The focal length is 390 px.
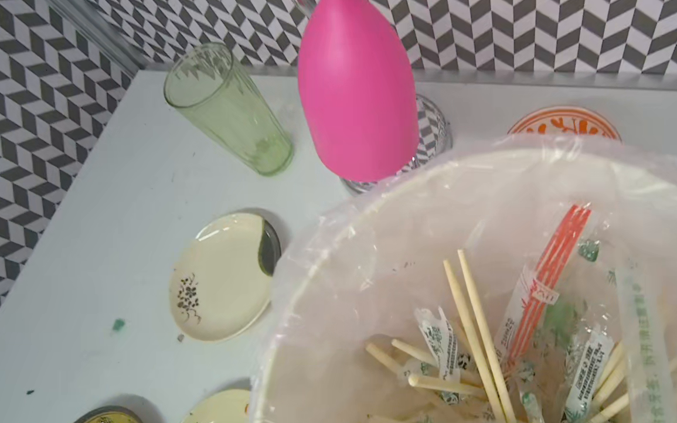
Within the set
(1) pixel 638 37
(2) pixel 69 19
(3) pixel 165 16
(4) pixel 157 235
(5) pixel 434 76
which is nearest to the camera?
(1) pixel 638 37

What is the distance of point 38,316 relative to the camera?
60.4cm

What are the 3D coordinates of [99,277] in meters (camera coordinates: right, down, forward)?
(-0.314, 0.089, 0.595)

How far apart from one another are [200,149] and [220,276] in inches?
8.50

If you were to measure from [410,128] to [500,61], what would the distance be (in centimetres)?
26.3

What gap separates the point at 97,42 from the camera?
783 millimetres

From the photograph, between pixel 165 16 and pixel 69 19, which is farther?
pixel 69 19

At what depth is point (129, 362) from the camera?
510mm

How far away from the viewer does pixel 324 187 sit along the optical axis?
20.62 inches

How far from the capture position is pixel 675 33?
0.344 metres

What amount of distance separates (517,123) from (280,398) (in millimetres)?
422

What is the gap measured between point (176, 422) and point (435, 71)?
504mm

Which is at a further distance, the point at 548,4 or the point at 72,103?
the point at 72,103

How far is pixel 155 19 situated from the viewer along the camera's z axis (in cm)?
70.6

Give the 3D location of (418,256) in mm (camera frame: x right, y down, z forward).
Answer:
(40, 21, 185)

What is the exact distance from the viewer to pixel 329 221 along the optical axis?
17.4 cm

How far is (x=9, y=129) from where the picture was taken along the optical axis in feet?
2.270

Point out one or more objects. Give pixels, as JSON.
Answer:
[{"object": "orange-printed disc", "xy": [563, 126]}]
